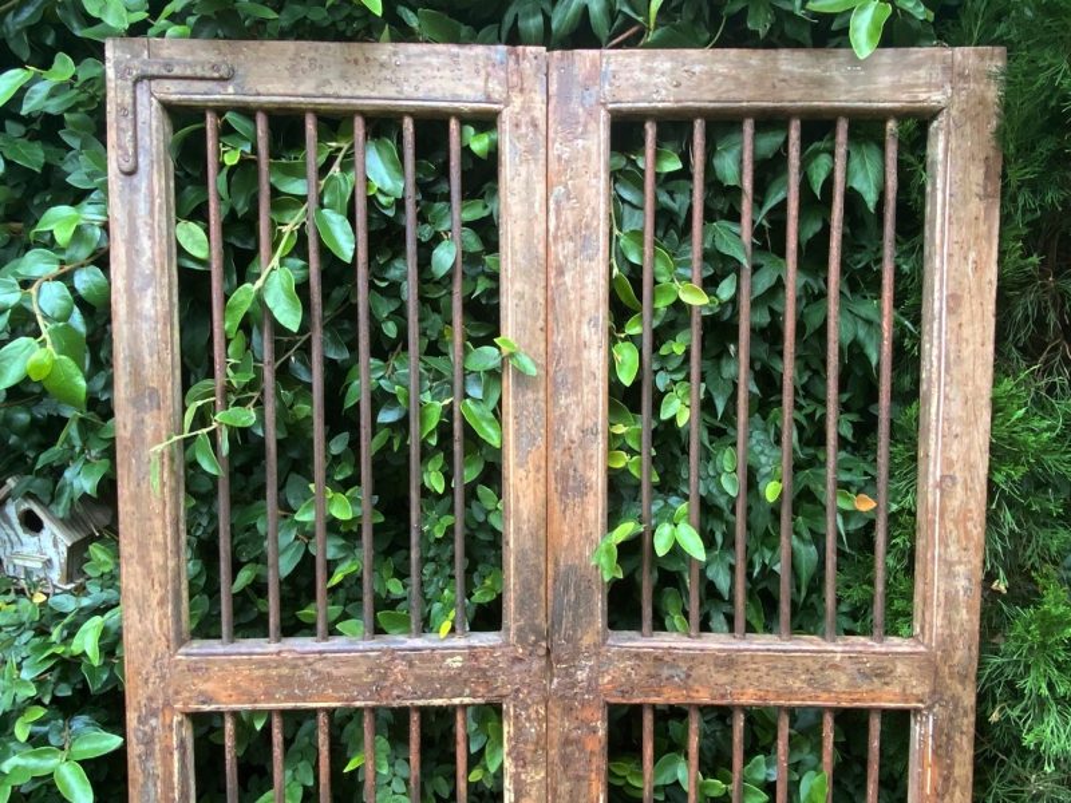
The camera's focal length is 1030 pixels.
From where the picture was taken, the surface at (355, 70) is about 1.3 metres away.
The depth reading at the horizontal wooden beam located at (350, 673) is 1.3 metres.
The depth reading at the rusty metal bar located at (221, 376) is 1.3 metres.
